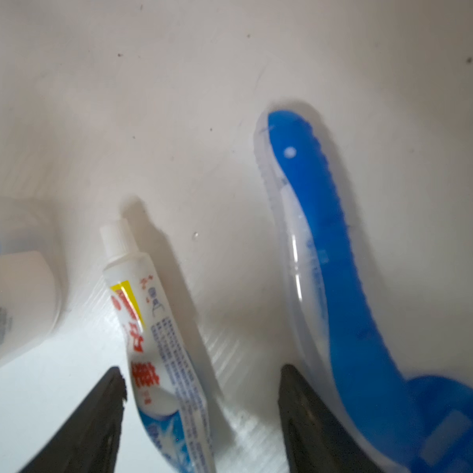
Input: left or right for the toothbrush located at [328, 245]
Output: right
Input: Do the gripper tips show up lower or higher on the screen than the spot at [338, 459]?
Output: higher
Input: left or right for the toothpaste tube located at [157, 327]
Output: left
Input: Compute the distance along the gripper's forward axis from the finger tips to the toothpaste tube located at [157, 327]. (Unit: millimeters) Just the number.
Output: 7
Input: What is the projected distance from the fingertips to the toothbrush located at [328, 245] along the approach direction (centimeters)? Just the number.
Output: 1.5
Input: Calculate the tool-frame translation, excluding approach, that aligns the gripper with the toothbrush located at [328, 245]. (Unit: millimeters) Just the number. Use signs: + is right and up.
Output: (43, 45)
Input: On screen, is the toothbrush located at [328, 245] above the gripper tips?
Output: yes
